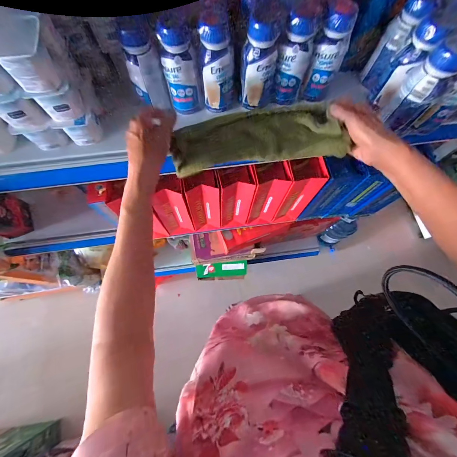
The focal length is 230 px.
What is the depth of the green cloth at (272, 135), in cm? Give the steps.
Edges: (169, 152), (346, 129)
True span ≈ 28.2 cm
Span in the image = sqrt((346 - 169)^2 + (152 - 129)^2) = 178 px
Distance from the camera = focal length * true span / span in the image = 230 * 28.2 / 178 = 36.4 cm
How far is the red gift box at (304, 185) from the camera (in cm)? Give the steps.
Edges: (311, 158), (294, 220)
True span ≈ 17.7 cm
Span in the image = sqrt((311 - 294)^2 + (220 - 158)^2) = 64 px
Distance from the camera = focal length * true span / span in the image = 230 * 17.7 / 64 = 63.6 cm
